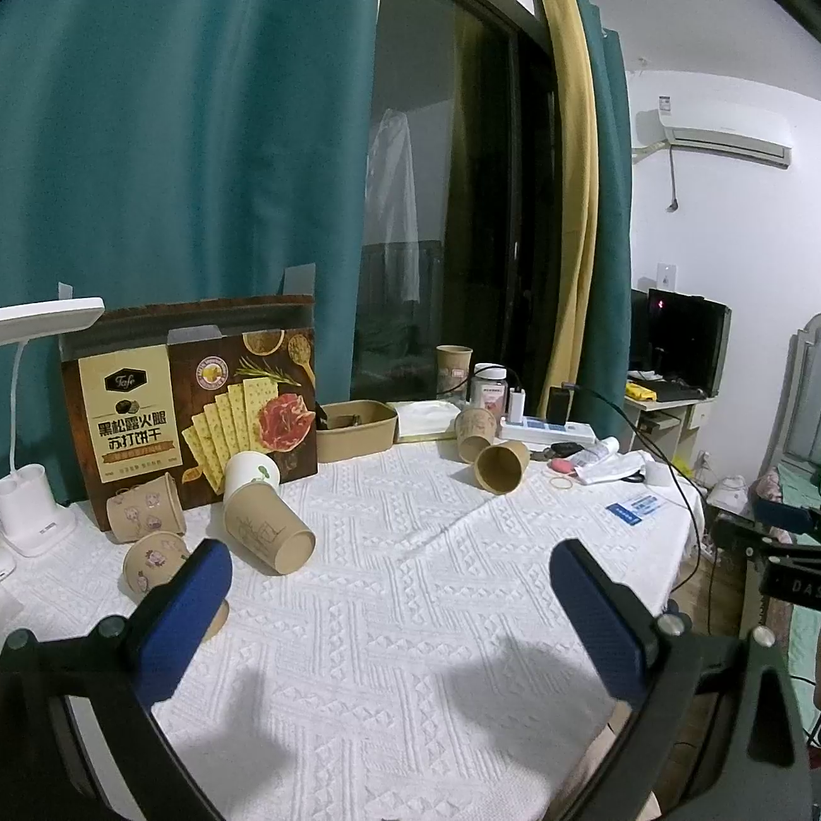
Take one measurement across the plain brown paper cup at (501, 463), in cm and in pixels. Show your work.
True size ≈ 6.8 cm
Endpoints: (497, 445), (509, 491)
Apparent size = √((509 - 497)² + (491 - 445)²) = 48 px
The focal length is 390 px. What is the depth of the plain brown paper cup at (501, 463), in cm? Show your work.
Depth = focal length · true size / apparent size = 390 · 6.8 / 48 = 55.2 cm
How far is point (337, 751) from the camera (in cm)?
19.1
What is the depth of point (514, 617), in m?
0.314
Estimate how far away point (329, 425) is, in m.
0.686
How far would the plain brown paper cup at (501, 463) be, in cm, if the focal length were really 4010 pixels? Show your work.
Depth = focal length · true size / apparent size = 4010 · 6.8 / 48 = 568.1 cm
